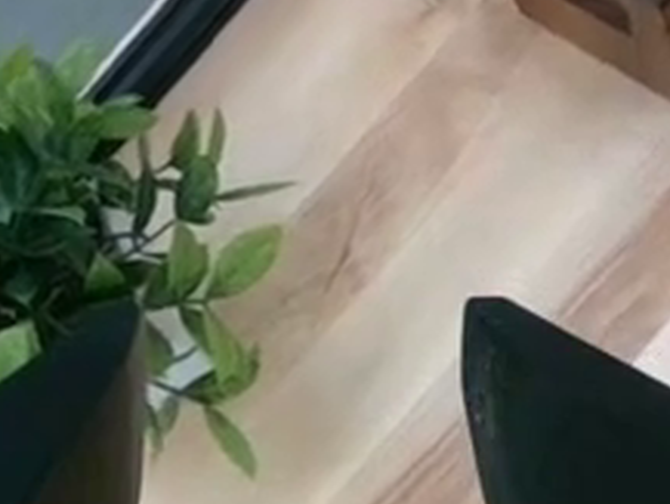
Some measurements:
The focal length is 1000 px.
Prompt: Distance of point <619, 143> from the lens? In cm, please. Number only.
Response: 35.1

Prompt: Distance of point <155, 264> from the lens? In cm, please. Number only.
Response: 30.9

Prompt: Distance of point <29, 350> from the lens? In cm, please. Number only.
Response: 26.9

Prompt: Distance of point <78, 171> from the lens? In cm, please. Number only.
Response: 29.3

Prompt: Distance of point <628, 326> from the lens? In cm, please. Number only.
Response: 32.9

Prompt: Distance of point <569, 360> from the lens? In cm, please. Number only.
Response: 9.2

